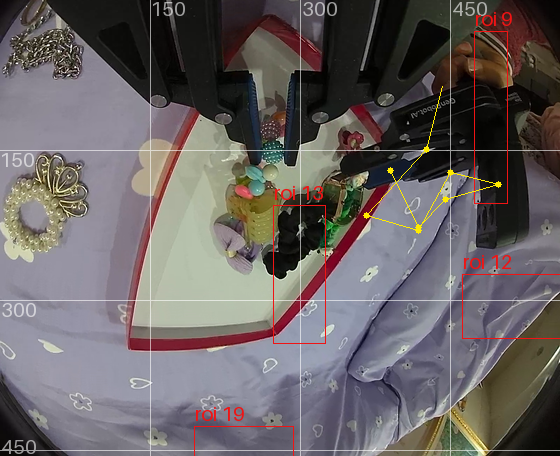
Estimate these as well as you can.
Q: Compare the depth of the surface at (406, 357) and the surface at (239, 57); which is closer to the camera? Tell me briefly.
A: the surface at (239, 57)
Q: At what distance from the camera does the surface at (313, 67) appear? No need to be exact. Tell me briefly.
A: Approximately 115 millimeters.
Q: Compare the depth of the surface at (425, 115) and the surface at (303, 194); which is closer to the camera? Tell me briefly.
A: The surface at (425, 115), I think.
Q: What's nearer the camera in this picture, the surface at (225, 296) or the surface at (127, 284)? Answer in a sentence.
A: The surface at (127, 284) is closer to the camera.
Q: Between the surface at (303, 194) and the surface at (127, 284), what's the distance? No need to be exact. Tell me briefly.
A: roughly 180 millimeters
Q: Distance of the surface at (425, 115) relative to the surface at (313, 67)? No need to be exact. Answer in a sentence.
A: That's roughly 77 millimeters.
